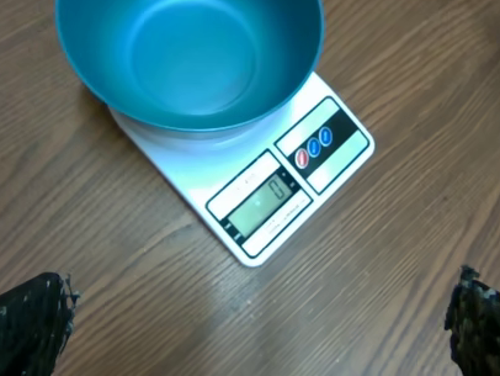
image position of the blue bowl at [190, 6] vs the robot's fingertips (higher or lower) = Higher.
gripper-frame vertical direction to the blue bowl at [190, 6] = Up.
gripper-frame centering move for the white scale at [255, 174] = Left by 0.006 m, then down by 0.078 m.
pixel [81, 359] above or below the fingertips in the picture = Below.
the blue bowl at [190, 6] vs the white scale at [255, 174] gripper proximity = The white scale.
